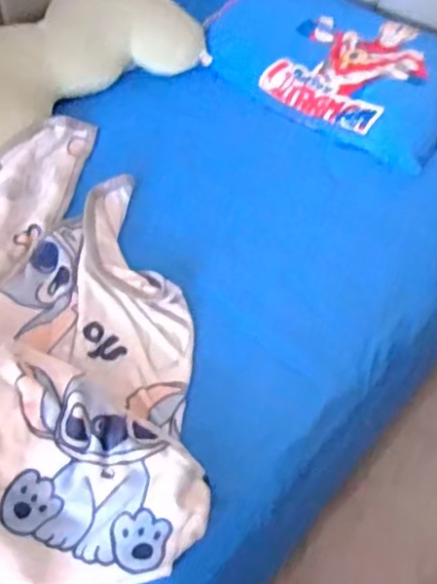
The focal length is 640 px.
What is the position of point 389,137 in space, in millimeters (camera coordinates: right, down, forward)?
(329, -296, 1276)

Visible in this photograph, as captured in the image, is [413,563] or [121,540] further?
[413,563]

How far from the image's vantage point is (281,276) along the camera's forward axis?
112.7 cm

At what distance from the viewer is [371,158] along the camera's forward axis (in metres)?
1.276

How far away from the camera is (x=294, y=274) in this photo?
1132 millimetres

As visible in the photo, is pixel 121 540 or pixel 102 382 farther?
pixel 102 382

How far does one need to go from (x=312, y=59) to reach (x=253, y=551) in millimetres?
976

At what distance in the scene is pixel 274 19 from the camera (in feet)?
4.765

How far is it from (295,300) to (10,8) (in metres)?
0.891

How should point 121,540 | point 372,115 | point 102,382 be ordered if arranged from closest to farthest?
point 121,540, point 102,382, point 372,115

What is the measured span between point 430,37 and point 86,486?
1.092 metres

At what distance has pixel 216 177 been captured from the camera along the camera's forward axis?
1.298 meters

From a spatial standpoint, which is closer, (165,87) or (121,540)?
(121,540)

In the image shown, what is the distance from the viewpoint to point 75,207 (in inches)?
45.92

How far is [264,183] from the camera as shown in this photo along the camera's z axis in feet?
4.203

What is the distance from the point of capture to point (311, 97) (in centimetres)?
133.9

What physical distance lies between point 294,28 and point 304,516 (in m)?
1.011

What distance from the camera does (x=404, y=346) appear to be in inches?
43.69

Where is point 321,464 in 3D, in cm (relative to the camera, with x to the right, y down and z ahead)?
(16.4, 27.7, 103.1)

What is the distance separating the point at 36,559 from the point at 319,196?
0.821 metres

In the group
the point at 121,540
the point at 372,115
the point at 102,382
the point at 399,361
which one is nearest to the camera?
the point at 121,540

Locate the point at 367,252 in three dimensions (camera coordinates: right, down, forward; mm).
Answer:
(266, -70, 1175)

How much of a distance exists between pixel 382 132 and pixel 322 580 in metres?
0.866
